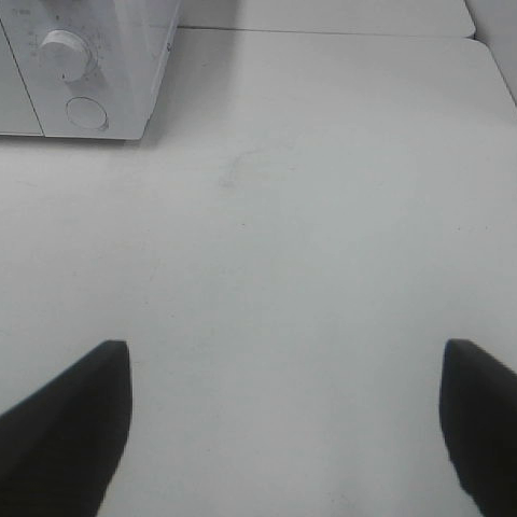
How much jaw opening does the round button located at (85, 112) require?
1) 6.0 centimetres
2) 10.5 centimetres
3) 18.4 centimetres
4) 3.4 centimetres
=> 4
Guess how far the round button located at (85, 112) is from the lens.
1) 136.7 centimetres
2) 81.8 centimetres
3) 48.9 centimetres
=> 3
